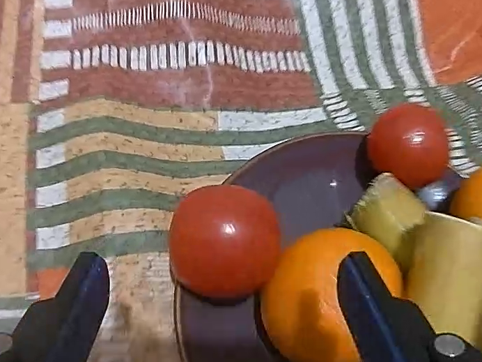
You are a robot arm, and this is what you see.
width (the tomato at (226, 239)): 4.4cm
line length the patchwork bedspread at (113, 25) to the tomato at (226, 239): 18.7cm
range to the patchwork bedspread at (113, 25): 28.1cm
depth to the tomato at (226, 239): 16.0cm
